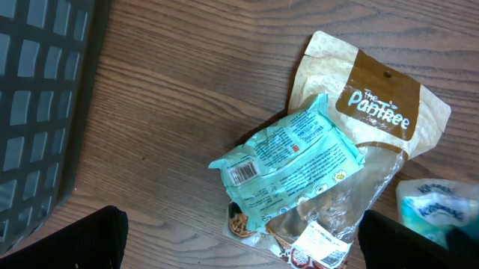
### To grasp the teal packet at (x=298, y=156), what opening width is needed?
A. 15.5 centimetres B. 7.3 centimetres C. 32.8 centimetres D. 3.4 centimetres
B

